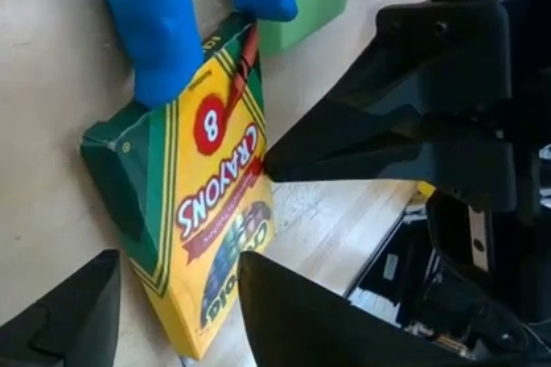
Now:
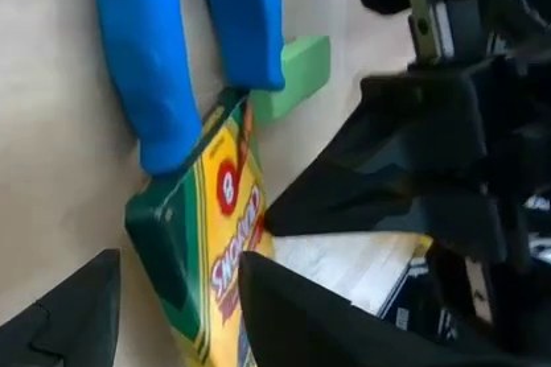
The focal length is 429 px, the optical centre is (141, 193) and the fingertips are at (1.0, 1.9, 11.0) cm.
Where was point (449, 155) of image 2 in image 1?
[471, 96]
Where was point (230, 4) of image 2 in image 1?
out of view
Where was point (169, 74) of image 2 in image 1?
out of view
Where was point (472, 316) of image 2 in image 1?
[468, 265]
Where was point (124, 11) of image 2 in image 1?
out of view
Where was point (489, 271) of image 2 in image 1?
[492, 220]
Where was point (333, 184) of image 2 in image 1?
[340, 125]
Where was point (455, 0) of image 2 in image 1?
out of view
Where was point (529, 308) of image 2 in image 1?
[529, 257]
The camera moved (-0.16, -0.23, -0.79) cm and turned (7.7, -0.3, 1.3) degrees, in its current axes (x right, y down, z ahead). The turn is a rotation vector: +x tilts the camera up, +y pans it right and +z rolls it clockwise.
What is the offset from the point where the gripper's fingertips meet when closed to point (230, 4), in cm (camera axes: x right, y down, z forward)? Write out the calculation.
In image 1: out of view, so can't triangulate
Depth: about 12.8 cm
Right of the camera = (x - centre x) * depth / focal length = (230 - 141) * 12.8 / 429 = 2.7 cm
Down from the camera = (y - centre y) * depth / focal length = (4 - 193) * 12.8 / 429 = -5.6 cm
Offset = (right, down, depth) - fingertips = (2.7, -5.6, 12.8) - (1.0, 1.9, 11.0) = (1.7, -7.5, 1.8) cm
Between the fingers? no
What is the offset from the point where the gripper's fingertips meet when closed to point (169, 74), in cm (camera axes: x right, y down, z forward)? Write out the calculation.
In image 1: out of view, so can't triangulate
Depth: about 10.4 cm
Right of the camera = (x - centre x) * depth / focal length = (169 - 141) * 10.4 / 429 = 0.7 cm
Down from the camera = (y - centre y) * depth / focal length = (74 - 193) * 10.4 / 429 = -2.9 cm
Offset = (right, down, depth) - fingertips = (0.7, -2.9, 10.4) - (1.0, 1.9, 11.0) = (-0.3, -4.8, -0.6) cm
Between the fingers? no
